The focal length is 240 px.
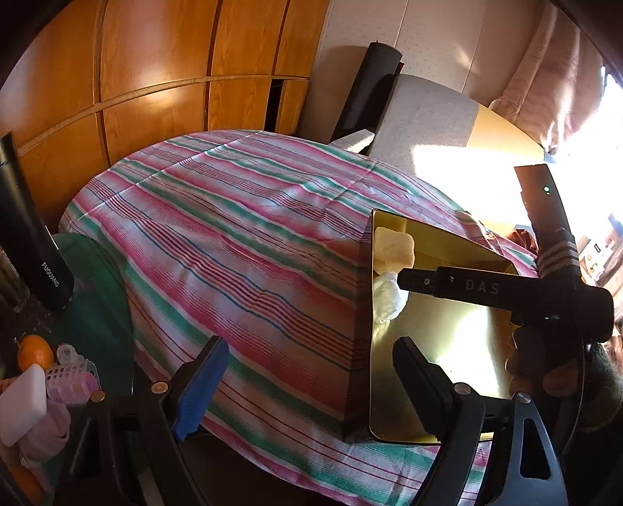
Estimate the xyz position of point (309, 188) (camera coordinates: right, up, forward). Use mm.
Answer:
(0, 149, 408)

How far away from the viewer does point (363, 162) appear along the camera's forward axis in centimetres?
50.6

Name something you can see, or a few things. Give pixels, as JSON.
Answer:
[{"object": "clutter", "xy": [42, 373]}]

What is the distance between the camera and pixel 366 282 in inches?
9.03

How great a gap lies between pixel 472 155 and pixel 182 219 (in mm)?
1053

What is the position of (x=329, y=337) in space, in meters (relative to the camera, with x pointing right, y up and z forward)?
(0.019, -0.063, 0.225)

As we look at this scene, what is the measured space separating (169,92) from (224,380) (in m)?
0.754

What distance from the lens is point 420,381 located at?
81 mm

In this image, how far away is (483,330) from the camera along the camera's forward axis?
0.261 meters

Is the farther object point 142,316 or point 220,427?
point 142,316

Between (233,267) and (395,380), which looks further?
(233,267)

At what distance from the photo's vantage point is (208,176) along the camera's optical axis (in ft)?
1.275

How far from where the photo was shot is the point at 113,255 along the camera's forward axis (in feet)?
0.756

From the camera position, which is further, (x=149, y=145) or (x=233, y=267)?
(x=149, y=145)

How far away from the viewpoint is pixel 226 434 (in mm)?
151

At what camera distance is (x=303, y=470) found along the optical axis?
0.461ft

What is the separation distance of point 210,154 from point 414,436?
0.593 meters

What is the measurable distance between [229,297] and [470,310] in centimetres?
31.5
